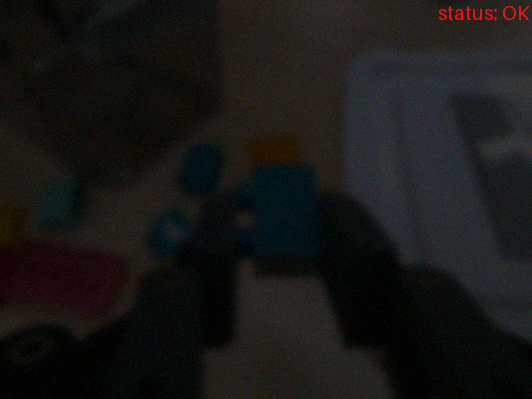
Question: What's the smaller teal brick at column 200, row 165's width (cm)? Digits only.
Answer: 2.7

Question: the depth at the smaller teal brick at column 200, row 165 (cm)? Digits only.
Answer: 22.1

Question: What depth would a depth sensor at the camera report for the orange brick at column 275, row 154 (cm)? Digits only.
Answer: 21.3

